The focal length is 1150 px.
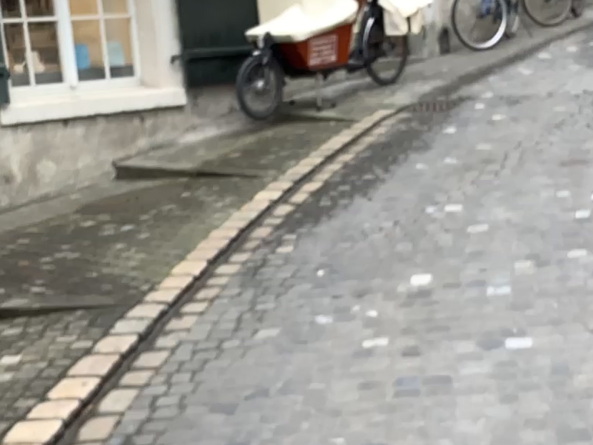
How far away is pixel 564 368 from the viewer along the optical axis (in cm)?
390

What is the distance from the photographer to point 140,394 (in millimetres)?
4243

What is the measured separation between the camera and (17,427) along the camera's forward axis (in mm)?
3953

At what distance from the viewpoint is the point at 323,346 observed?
4.46m

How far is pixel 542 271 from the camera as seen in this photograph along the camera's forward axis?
492 centimetres
